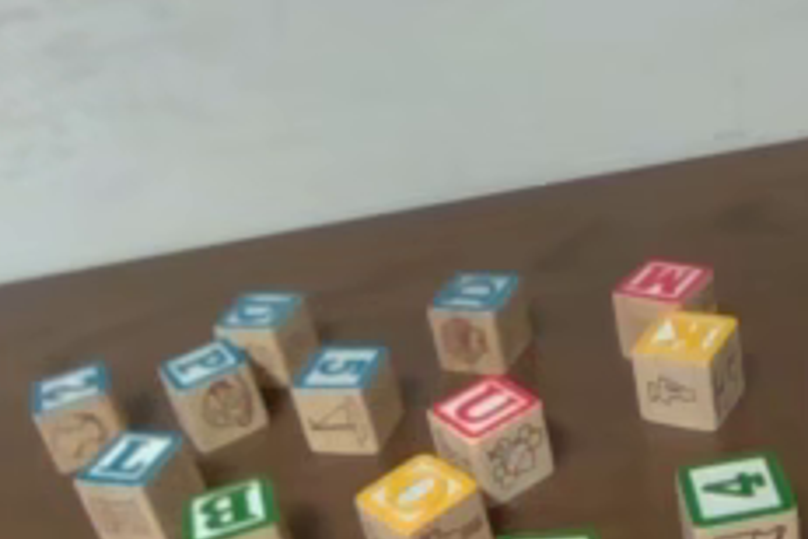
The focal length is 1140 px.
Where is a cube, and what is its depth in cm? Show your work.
Location: (736, 491)
Edges: (683, 538), (797, 519)
Size in the image = sqrt((797 - 683)**2 + (538 - 519)**2) = 116 px
Real size ~ 3.3 cm
Distance from the camera = focal length * real size / size in the image = 1140 * 3.3 / 116 = 32.4 cm
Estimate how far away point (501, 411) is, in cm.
38.8
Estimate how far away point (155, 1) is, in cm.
56.7
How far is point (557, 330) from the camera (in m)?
0.486
